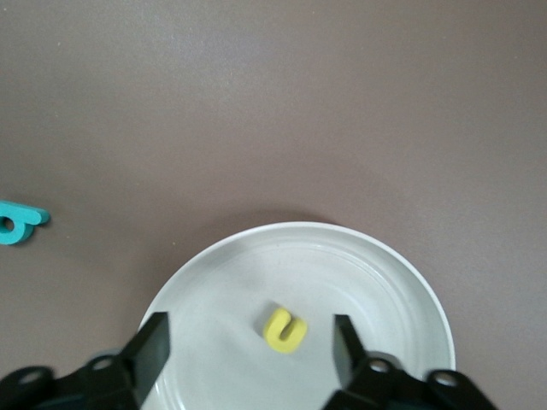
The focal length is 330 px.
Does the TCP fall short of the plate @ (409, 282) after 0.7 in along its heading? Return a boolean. True
